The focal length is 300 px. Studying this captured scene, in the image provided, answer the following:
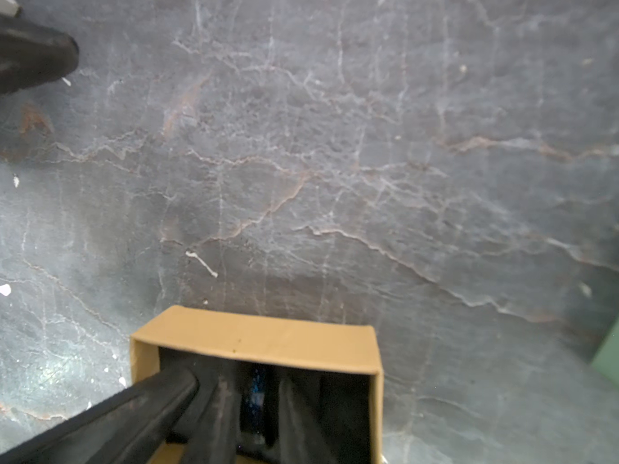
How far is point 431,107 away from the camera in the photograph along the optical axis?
94 millimetres

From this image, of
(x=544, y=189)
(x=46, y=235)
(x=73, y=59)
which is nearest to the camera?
(x=73, y=59)

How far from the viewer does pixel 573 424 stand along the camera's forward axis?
0.335 feet

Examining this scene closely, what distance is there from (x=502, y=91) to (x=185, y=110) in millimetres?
98

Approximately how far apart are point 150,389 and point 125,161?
79 mm

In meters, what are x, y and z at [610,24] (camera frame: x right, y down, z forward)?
(0.072, -0.047, 0.086)

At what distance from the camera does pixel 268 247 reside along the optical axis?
0.351ft

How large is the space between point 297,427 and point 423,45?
0.334 ft

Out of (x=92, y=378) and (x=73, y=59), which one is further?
(x=92, y=378)

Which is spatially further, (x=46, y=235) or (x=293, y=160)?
(x=46, y=235)

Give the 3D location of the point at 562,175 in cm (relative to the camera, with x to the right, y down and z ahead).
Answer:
(6.6, -1.4, 9.3)

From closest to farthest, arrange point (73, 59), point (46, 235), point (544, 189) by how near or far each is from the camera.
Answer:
1. point (73, 59)
2. point (544, 189)
3. point (46, 235)

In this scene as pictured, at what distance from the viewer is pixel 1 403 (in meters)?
0.14

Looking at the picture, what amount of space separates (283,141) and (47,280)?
0.13 meters

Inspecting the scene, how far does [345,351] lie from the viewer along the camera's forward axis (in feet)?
0.29

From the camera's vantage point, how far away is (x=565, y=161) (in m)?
0.09

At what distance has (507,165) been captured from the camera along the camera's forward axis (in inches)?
3.70

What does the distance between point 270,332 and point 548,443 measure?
0.283 feet

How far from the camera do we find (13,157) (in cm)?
11.8

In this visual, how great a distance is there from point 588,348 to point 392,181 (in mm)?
67

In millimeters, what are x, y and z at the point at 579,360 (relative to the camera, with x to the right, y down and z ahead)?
(73, 33, 99)

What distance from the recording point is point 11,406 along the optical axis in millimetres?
141

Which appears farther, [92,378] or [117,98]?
[92,378]
